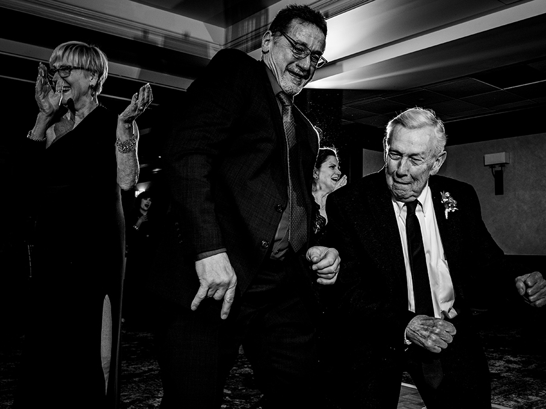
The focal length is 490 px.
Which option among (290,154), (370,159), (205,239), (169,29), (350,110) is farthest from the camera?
(370,159)

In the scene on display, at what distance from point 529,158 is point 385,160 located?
26.8ft

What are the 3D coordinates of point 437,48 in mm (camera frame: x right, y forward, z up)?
(1888, 5692, 1789)

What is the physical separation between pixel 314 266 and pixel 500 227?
8947 millimetres

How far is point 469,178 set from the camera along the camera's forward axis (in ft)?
32.1

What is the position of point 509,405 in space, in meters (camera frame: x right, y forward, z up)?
(1.52, 3.20, -1.30)

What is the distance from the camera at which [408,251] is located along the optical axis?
1819 millimetres

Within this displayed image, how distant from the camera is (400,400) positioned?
312 cm

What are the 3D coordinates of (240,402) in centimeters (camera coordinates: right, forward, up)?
(-20, 300, -121)

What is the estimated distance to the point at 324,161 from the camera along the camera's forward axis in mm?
4156

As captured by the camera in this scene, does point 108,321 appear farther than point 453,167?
No

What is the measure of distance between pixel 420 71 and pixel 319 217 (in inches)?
178

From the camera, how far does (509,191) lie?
30.4 feet

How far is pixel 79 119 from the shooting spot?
1.82 meters

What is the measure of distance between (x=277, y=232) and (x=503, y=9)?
480cm

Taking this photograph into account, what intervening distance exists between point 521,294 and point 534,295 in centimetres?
5

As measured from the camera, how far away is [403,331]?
169 cm

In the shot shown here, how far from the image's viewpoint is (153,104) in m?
8.30

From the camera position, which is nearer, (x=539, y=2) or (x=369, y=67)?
(x=539, y=2)

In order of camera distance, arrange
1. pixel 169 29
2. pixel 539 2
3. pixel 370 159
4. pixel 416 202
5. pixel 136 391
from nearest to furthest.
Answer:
pixel 416 202 < pixel 136 391 < pixel 539 2 < pixel 169 29 < pixel 370 159

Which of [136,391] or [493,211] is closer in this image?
[136,391]

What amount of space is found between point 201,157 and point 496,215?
9.32 metres

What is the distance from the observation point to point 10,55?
6.17 m
